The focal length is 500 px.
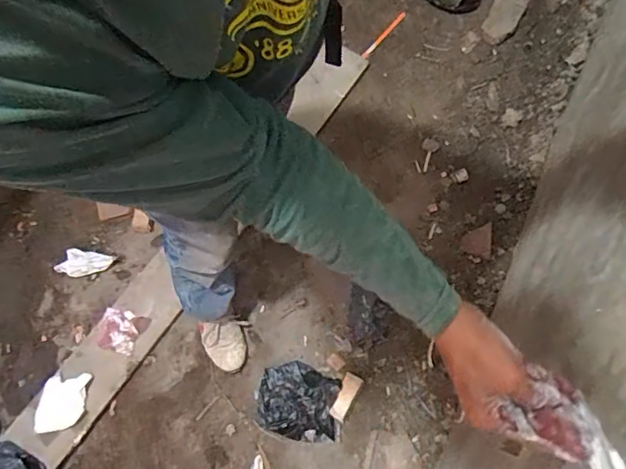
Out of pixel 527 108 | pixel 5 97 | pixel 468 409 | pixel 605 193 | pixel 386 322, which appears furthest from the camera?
pixel 527 108

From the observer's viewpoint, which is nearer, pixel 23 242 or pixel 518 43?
pixel 23 242

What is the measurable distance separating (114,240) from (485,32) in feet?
4.117

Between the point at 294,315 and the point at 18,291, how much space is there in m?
0.740

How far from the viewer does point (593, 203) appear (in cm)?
83.3

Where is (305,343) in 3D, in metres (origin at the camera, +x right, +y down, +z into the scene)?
(-0.019, 0.280, 1.281)

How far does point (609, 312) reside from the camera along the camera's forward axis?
1.946 ft

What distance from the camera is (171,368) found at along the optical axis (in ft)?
4.179

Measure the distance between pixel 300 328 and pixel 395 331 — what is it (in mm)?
243

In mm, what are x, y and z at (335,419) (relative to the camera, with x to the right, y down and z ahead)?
(54, 440, 1189)

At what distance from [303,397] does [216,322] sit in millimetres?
281

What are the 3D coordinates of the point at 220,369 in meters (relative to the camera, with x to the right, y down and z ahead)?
(-0.231, 0.337, 1.248)

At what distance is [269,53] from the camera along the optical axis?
1.450 ft

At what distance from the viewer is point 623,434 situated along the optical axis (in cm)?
44.8

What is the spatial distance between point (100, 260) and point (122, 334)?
210 mm

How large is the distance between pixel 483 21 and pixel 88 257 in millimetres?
1342

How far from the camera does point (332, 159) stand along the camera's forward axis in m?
0.464

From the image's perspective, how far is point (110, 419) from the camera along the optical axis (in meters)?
1.231

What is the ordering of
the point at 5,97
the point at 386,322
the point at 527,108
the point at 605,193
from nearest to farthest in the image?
the point at 5,97
the point at 605,193
the point at 386,322
the point at 527,108

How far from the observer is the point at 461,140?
4.762ft

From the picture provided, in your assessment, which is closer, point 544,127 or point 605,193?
point 605,193

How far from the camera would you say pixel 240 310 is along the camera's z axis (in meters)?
1.284

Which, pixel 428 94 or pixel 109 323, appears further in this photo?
pixel 428 94
